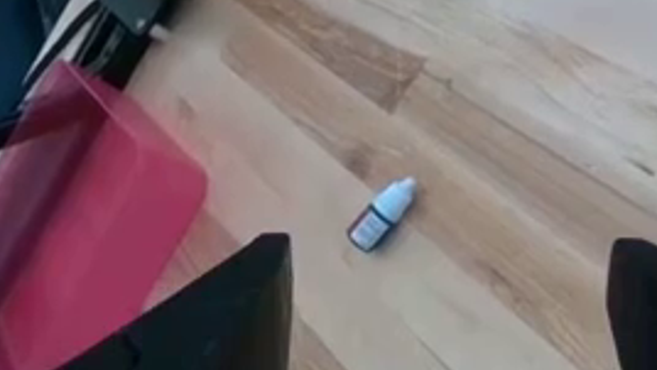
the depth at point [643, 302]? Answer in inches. 3.7in.
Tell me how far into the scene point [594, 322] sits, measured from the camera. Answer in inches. 14.4in.
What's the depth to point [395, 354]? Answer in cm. 43.7cm.
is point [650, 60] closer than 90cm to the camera Yes.
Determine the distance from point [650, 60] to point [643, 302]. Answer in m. 0.319m.
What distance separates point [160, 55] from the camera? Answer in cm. 68.6cm.
